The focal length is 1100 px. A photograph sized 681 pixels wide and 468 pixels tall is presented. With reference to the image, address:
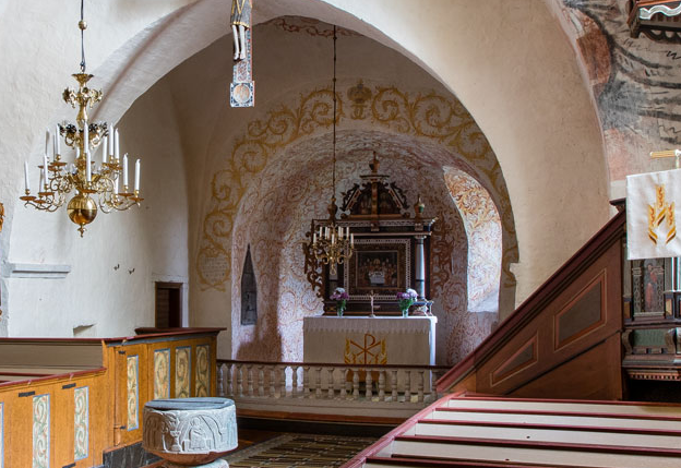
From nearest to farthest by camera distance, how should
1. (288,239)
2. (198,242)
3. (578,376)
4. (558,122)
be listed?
(578,376)
(558,122)
(198,242)
(288,239)

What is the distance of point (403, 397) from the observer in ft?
42.2

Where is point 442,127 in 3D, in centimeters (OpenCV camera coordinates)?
(128, -137, 1427)

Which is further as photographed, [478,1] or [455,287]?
[455,287]

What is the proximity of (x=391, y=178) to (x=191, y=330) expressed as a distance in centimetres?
626

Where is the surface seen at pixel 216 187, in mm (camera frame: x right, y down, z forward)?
(-1648, -625, 14536)

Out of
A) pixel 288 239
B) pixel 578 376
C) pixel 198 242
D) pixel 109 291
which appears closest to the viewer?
pixel 578 376

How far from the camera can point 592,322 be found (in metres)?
7.38

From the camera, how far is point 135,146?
12.9 m

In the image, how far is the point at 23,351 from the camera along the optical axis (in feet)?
33.1

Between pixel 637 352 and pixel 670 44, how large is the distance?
2.19 metres

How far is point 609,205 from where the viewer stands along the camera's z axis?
343 inches

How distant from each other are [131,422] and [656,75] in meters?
5.66

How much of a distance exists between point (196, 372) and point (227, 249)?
2718mm

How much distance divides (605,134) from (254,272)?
8.70 meters

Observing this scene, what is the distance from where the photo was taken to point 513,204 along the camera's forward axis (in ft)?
30.2

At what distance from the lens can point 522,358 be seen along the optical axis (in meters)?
7.87

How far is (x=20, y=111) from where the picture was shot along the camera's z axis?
406 inches

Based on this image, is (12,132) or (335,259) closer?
(12,132)

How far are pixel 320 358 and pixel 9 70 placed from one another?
6.53 m

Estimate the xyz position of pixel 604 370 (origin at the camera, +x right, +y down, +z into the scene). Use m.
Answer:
(1.65, 0.86, 7.27)

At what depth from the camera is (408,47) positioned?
959 cm

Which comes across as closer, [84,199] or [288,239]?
[84,199]
